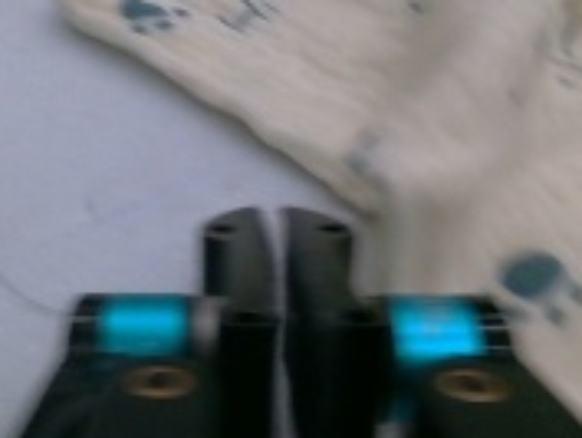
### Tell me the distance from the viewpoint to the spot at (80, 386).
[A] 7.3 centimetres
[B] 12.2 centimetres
A

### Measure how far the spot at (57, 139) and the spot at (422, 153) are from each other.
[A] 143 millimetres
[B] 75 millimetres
B

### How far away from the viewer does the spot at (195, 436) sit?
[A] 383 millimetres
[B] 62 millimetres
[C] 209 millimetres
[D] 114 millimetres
B

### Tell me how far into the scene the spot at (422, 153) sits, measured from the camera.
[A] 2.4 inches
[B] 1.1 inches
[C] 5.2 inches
C

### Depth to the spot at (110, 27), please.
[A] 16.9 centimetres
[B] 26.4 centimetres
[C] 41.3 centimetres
A

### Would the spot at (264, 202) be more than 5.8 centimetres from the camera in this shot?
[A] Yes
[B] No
A

